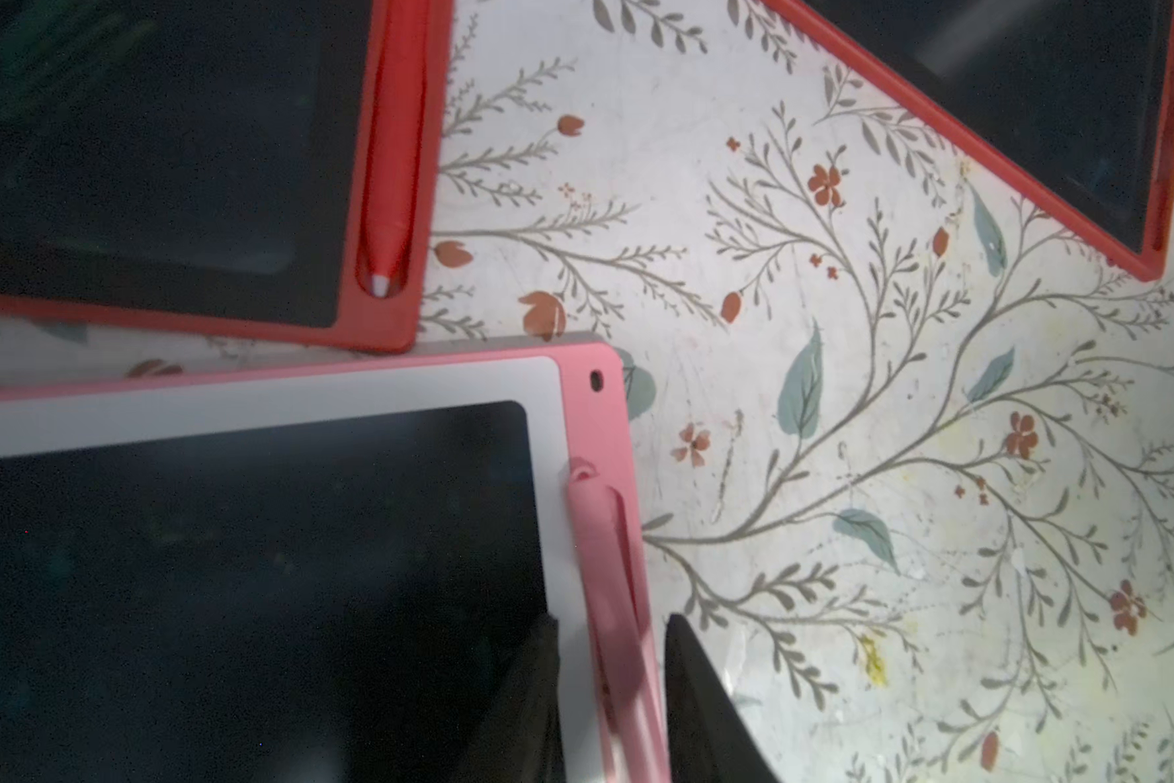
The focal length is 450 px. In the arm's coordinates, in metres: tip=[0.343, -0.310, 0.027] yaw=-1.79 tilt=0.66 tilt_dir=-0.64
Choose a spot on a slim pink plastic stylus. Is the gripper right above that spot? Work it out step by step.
Slim pink plastic stylus: at (605, 539)
Going straight down, the gripper lands at: (600, 628)
Offset right in the image ≈ 0.001 m
Offset up in the image ≈ 0.019 m
Image right, in the arm's axes = (cos(yaw), sin(yaw)) = (cos(-1.79), sin(-1.79)) = (-0.217, -0.976)
Image up, in the arm's axes = (-sin(yaw), cos(yaw)) = (0.976, -0.217)
Move = offset right × image right + offset up × image up = 0.001 × (-0.217, -0.976) + 0.019 × (0.976, -0.217) = (0.018, -0.005) m
Goal = tip + move = (0.343, -0.310) + (0.018, -0.005) = (0.361, -0.315) m
Distance to move = √(0.018² + (-0.005)²) = 0.019 m
Lined up (within 0.02 m)? 0.019 < 0.02, so yes
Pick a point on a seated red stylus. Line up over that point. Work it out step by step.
Seated red stylus: at (390, 139)
Going straight down, the gripper lands at: (600, 628)
Offset right in the image ≈ -0.048 m
Offset up in the image ≈ 0.101 m
Image right, in the arm's axes = (cos(yaw), sin(yaw)) = (cos(-1.79), sin(-1.79)) = (-0.217, -0.976)
Image up, in the arm's axes = (-sin(yaw), cos(yaw)) = (0.976, -0.217)
Move = offset right × image right + offset up × image up = -0.048 × (-0.217, -0.976) + 0.101 × (0.976, -0.217) = (0.109, 0.025) m
Goal = tip + move = (0.343, -0.310) + (0.109, 0.025) = (0.452, -0.285) m
Distance to move = √(0.109² + 0.025²) = 0.112 m
Lined up to begin with (within 0.02 m)? 0.112 ≥ 0.02, so no
